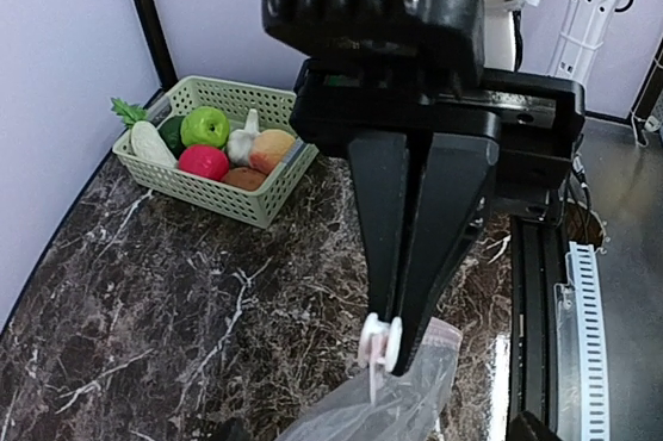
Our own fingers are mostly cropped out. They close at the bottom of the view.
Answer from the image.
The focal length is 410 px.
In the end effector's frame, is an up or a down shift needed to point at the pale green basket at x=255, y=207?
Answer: The gripper should go down.
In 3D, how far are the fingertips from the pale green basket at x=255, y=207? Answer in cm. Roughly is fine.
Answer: 45 centimeters, roughly.
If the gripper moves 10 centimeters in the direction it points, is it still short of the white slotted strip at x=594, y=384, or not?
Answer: Yes.
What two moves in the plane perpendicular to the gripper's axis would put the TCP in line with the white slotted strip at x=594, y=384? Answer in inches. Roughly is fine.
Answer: Go 10 inches right and 10 inches down.
